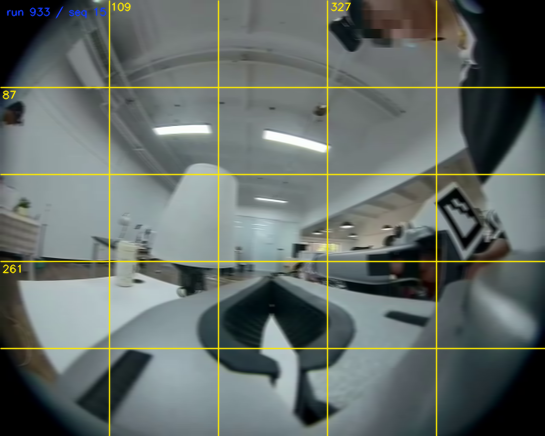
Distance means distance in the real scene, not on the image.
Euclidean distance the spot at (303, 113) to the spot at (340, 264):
9.6 feet
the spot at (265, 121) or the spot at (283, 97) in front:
The spot at (283, 97)
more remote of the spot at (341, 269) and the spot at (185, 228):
The spot at (185, 228)
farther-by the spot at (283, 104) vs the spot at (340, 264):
6.0 feet
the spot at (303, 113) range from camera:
6.9 feet
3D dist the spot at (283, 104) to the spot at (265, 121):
1.8 feet
